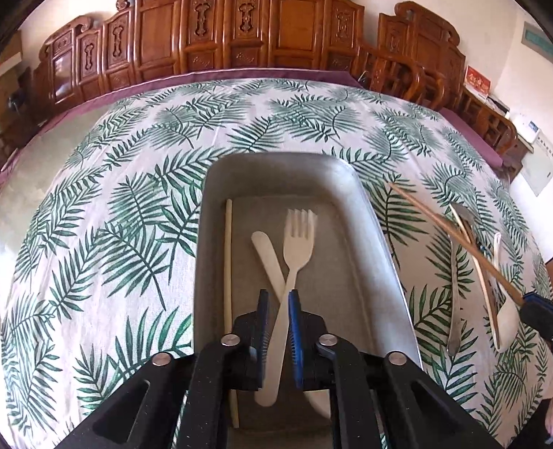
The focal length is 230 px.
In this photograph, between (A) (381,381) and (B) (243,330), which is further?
(B) (243,330)

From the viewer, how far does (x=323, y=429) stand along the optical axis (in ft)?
0.33

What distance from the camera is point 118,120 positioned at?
34.0cm

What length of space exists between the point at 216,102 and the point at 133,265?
1.083ft

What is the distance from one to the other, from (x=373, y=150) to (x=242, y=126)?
0.20 metres

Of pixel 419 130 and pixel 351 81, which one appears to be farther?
pixel 351 81

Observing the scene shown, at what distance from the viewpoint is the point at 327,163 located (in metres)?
0.19

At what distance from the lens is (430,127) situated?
418 millimetres

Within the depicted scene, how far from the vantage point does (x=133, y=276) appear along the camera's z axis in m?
0.16

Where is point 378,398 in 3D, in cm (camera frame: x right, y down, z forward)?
(3.6, 6.1, 5.5)

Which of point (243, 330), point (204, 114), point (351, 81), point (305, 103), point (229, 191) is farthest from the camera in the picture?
point (351, 81)

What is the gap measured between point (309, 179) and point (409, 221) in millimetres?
126

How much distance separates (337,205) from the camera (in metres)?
0.21

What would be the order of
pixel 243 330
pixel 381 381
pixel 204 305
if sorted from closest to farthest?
pixel 381 381 < pixel 243 330 < pixel 204 305

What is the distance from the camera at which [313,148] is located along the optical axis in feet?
0.94

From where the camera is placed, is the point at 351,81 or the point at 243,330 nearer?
the point at 243,330

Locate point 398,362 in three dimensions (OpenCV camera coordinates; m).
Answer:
(0.042, 0.046, 0.058)

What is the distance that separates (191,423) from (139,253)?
17.5cm

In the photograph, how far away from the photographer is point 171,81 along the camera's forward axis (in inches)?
31.07

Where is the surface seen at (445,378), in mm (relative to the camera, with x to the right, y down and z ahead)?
(150, 132, 119)

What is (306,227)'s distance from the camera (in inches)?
7.90

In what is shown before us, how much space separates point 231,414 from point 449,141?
0.63m

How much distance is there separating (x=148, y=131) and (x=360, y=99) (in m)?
0.45
